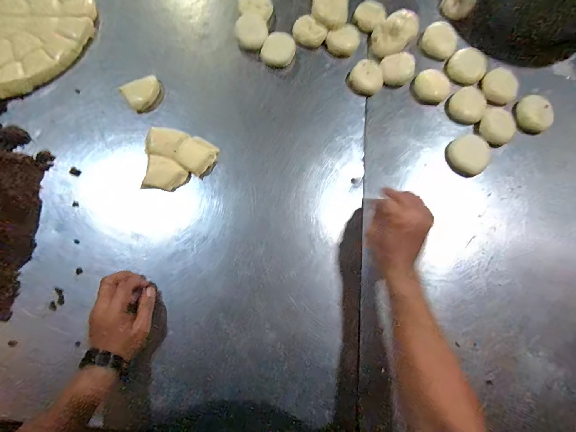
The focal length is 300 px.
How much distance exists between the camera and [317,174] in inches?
20.14

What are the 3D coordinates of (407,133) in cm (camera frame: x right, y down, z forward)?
(21.6, -14.9, 53.4)

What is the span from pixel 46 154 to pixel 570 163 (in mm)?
914

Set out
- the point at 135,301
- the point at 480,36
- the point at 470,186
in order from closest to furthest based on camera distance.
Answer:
the point at 135,301, the point at 470,186, the point at 480,36

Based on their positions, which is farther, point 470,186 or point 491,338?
point 470,186

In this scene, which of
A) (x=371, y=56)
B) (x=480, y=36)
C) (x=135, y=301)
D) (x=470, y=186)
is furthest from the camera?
(x=480, y=36)

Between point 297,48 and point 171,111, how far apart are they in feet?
0.85

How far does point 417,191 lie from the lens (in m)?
0.51

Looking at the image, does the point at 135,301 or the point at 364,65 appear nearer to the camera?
the point at 135,301

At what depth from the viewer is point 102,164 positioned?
1.666 ft

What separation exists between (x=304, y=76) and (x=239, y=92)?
123mm

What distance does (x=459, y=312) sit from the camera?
1.553ft

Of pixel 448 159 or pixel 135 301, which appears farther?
pixel 448 159

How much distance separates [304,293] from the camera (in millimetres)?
472

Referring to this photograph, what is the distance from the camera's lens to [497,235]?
491 mm

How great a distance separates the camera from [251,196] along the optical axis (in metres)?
0.50

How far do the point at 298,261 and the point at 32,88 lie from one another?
57.4cm

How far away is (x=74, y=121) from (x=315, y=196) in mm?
447

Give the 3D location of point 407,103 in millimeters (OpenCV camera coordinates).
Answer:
(219, -206, 542)

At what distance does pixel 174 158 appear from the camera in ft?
1.61

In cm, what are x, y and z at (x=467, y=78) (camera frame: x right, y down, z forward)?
(33.7, -25.7, 55.4)

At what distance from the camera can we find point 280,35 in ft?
1.79

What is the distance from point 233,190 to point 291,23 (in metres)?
0.34
